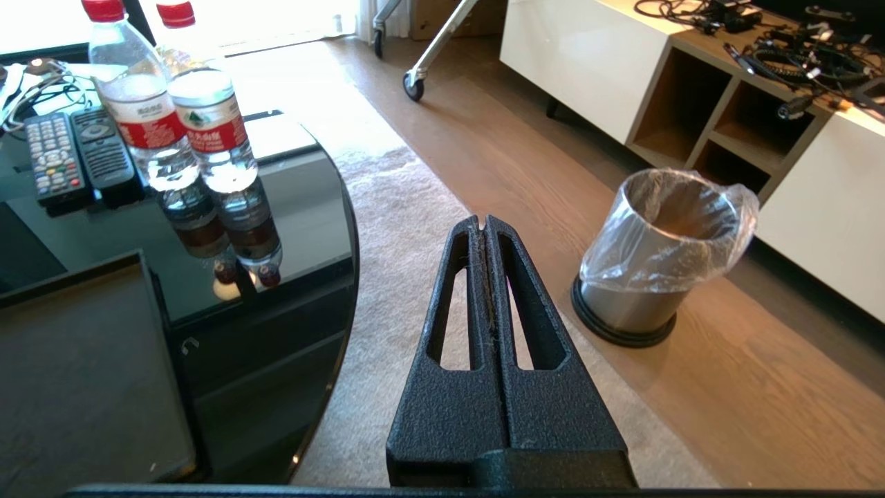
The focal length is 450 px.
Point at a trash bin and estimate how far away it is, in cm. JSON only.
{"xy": [674, 237], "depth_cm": 72.7}
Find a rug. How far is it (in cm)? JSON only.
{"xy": [406, 208], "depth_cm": 119.4}
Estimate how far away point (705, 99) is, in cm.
124.7
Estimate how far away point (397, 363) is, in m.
0.886
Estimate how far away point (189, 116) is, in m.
0.471
